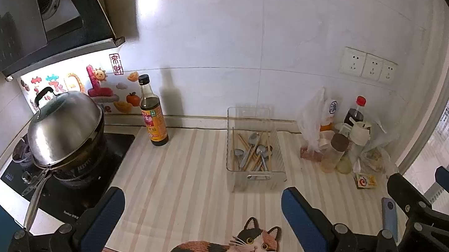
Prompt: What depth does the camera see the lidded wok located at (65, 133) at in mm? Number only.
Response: 410

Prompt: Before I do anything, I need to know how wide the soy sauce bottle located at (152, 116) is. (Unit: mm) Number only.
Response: 62

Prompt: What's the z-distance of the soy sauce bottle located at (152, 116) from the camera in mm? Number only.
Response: 547

